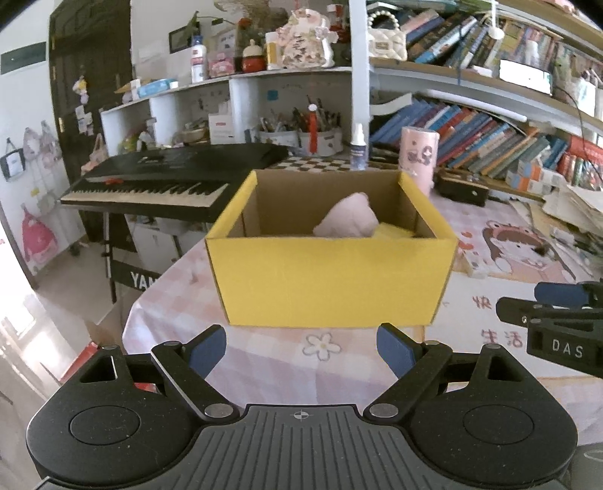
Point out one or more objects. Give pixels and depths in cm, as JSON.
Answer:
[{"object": "yellow cardboard box", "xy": [332, 279], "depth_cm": 26.5}, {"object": "black keyboard", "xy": [170, 181], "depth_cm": 72.3}, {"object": "pink patterned tablecloth", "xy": [264, 362], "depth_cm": 28.5}, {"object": "pale pink soft toy", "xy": [349, 221], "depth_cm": 34.7}]

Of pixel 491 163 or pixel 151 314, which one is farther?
pixel 491 163

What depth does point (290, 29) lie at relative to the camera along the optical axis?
549 mm

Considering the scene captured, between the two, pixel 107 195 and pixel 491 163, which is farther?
pixel 107 195

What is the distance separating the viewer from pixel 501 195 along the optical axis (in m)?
0.633

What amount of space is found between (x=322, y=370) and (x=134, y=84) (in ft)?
4.168

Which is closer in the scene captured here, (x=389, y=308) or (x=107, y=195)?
(x=389, y=308)

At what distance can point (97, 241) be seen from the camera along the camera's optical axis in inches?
77.61

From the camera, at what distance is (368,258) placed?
0.248 m

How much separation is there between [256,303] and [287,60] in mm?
650

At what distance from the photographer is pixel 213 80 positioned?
74.9 cm

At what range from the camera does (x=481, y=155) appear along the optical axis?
65.1 centimetres

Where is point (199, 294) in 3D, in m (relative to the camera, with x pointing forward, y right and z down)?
(0.359, -0.139, 0.046)

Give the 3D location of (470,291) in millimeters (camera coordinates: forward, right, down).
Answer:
(344, 234, 43)

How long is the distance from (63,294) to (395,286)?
218.4 centimetres

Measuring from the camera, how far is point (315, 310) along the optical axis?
0.290 m

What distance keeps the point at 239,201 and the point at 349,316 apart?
0.620 ft

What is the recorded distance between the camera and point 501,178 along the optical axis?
0.653m
